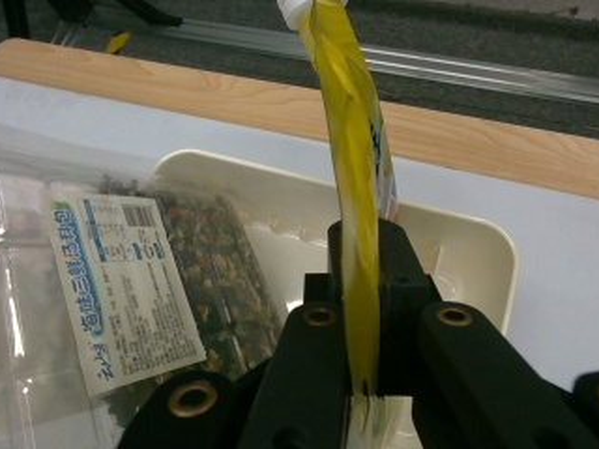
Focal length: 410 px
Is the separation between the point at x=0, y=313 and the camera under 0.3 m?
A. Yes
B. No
A. Yes

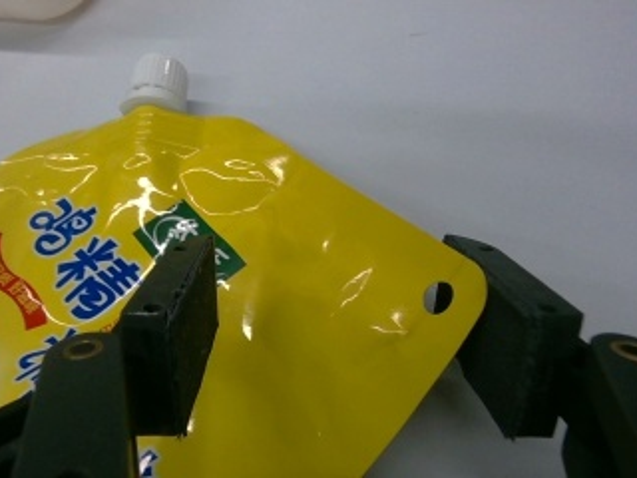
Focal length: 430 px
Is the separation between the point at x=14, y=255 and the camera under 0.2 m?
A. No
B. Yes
B. Yes

